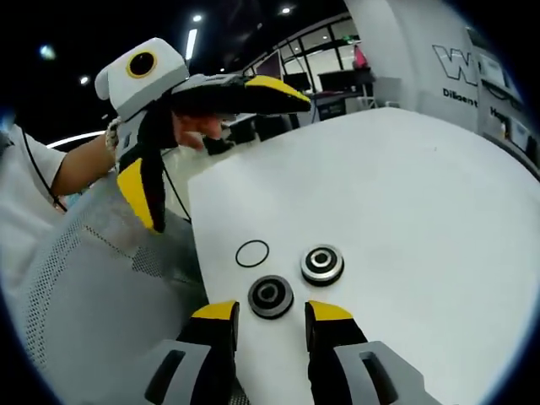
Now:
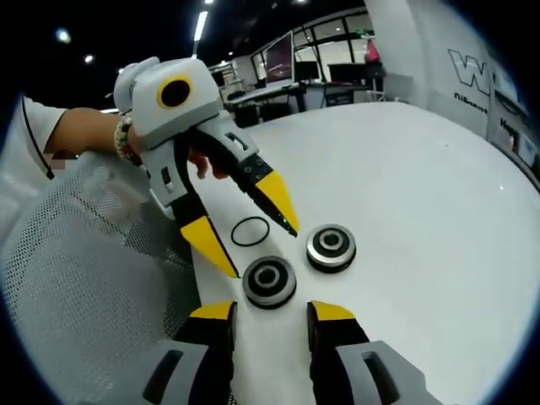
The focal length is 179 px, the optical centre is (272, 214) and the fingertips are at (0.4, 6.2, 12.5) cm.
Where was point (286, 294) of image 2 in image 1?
[285, 306]
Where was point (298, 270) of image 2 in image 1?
[294, 285]
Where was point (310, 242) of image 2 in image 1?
[304, 261]
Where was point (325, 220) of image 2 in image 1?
[317, 239]
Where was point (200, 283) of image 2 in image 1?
[210, 299]
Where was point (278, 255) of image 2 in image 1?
[277, 274]
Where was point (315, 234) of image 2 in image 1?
[307, 253]
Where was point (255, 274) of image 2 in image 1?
[258, 291]
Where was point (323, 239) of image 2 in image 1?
[314, 258]
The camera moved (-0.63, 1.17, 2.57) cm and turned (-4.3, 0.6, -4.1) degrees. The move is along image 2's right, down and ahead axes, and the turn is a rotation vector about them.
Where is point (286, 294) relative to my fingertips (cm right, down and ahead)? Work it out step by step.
Match in image 1: (285, 306)
Lens distortion: small
With the camera's turn undone = (285, 306) rotated by (4.3, -0.6, 4.1) degrees = (277, 290)
Parallax in x = 277 - 286 = -9 px, too small to triangulate
Depth by eye ≈ 12.1 cm
Right of the camera ≈ 1.0 cm
Down from the camera ≈ 5.9 cm
From the fingertips = (right, down, depth) - fingertips = (1.0, 5.9, 12.1) - (0.4, 6.2, 12.5) = (0.6, -0.3, -0.4) cm
Between the fingers? yes
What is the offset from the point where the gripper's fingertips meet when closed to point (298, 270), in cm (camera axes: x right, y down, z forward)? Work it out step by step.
Match in image 1: (294, 285)
Lens distortion: too large to triangulate
Depth by eye ≈ 15.1 cm
Right of the camera ≈ 2.3 cm
Down from the camera ≈ 4.9 cm
From the fingertips = (right, down, depth) - fingertips = (2.3, 4.9, 15.1) - (0.4, 6.2, 12.5) = (1.9, -1.3, 2.6) cm
Between the fingers? no
